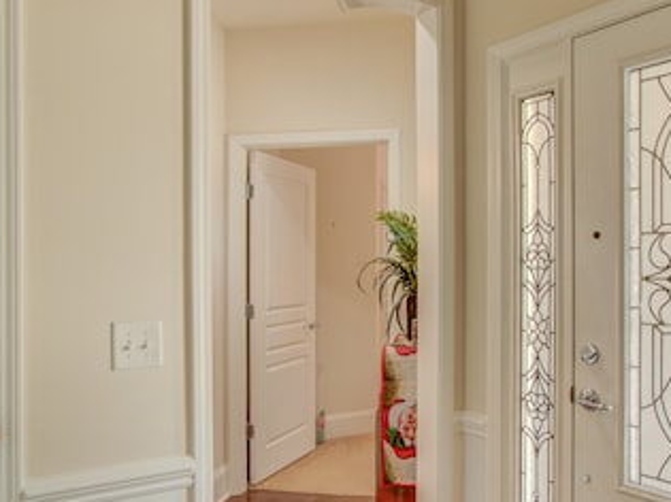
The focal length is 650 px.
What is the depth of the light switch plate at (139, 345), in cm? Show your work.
Endpoints: (110, 345), (162, 345)
Real size: about 14.6 cm
Apparent size = 162 - 110 = 52 px
Distance from the camera = focal length * real size / apparent size = 650 * 14.6 / 52 = 182.5 cm
